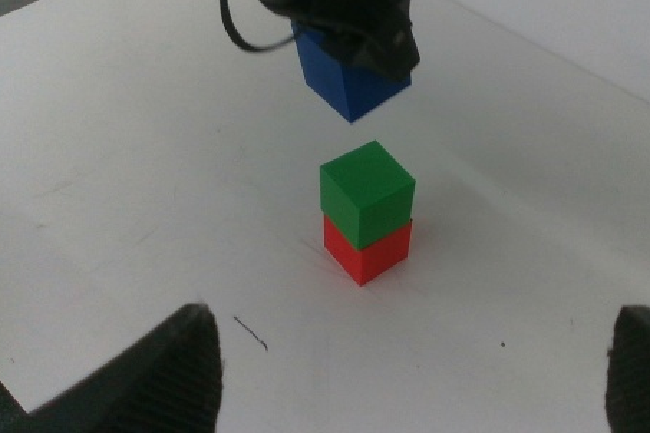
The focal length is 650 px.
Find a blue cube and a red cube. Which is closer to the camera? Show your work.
Blue cube: pixel (345, 76), depth ≈ 36.0 cm
Red cube: pixel (365, 251), depth ≈ 48.4 cm
Comparison: 36.0 < 48.4
Closer to the camera: blue cube
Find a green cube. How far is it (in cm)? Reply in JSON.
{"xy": [368, 187], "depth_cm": 45.4}
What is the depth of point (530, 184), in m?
0.606
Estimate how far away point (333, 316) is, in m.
0.496
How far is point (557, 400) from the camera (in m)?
0.463
